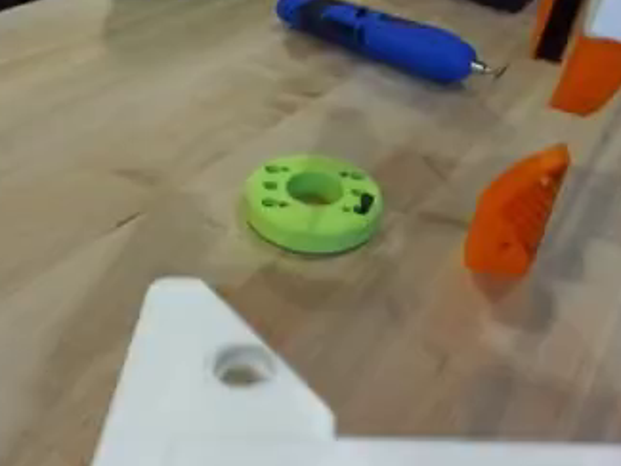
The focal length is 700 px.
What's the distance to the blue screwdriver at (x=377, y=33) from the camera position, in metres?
approximately 0.634 metres
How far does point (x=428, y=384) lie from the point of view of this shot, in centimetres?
approximately 36.3 centimetres
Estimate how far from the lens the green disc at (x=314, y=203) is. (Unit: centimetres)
approximately 46.9 centimetres
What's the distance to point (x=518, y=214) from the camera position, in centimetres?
approximately 40.6 centimetres
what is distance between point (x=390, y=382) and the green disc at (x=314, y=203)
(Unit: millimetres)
approximately 150 millimetres
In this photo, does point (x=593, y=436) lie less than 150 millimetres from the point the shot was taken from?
no
